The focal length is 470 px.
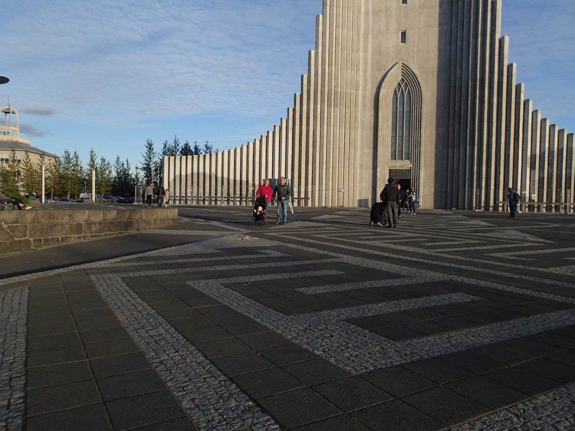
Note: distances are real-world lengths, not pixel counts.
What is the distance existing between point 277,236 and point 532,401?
438 inches

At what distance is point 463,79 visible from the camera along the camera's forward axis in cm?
4103

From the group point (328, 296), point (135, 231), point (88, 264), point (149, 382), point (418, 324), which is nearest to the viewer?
point (149, 382)

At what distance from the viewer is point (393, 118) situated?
44.1m

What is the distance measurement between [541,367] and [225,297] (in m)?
3.46

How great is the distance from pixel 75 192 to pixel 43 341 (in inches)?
3239

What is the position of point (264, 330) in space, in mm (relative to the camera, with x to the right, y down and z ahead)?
(-210, 1066, 4383)

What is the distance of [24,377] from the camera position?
129 inches

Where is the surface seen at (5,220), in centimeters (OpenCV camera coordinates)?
(-625, 11, 1051)

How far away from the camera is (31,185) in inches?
2975

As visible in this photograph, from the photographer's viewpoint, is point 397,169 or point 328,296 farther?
point 397,169

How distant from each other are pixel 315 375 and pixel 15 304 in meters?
3.85

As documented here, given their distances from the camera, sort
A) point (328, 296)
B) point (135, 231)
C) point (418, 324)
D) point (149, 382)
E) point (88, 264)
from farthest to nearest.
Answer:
point (135, 231) → point (88, 264) → point (328, 296) → point (418, 324) → point (149, 382)

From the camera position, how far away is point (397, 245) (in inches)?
459

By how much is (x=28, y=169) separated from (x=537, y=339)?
83594mm

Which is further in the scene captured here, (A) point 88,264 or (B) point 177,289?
(A) point 88,264

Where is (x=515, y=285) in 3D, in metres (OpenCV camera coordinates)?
(3.19, 0.99, 6.63)

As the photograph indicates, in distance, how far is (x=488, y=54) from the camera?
131ft

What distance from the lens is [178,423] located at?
8.75 feet

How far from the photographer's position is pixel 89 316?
4.86m

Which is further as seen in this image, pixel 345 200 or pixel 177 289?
pixel 345 200

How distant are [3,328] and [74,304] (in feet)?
3.31

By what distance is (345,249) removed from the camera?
10.6 meters
